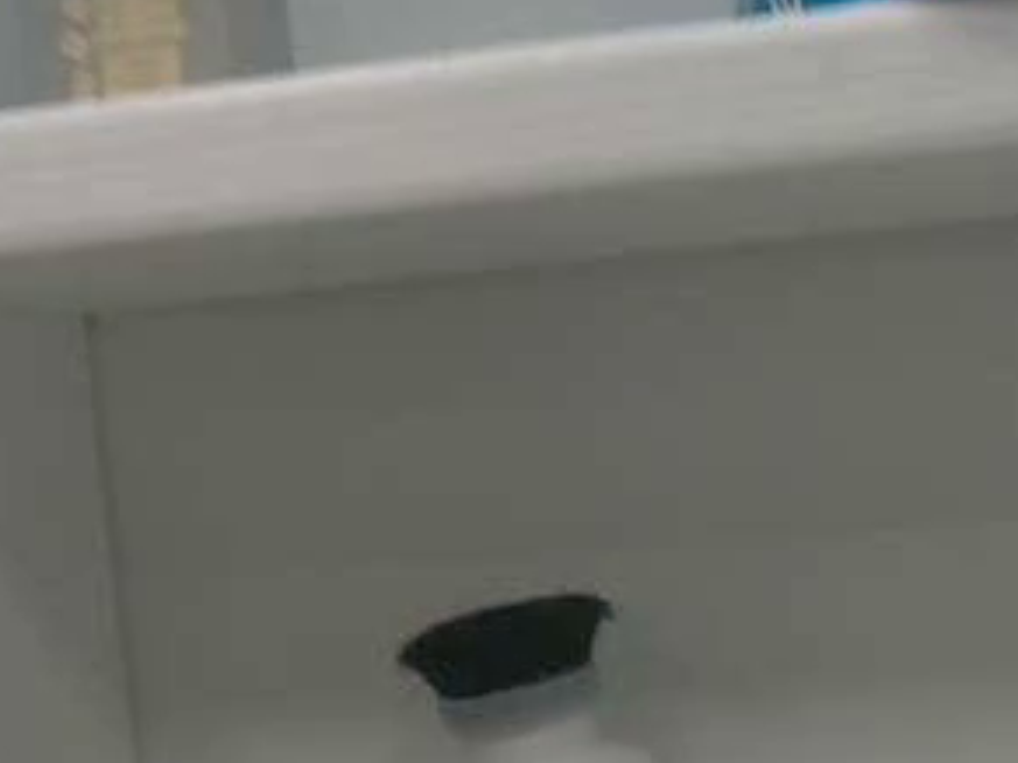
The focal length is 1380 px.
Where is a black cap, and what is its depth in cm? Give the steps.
Location: (502, 649)
Edge pixels: (409, 671), (599, 623)
Span in pixels = sqrt((599 - 409)^2 + (671 - 623)^2) = 196 px
Actual span ≈ 3.5 cm
Depth = focal length * actual span / span in pixels = 1380 * 3.5 / 196 = 24.6 cm
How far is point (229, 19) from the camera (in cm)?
20.5
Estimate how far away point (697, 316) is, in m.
0.24
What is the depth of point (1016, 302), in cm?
23.5
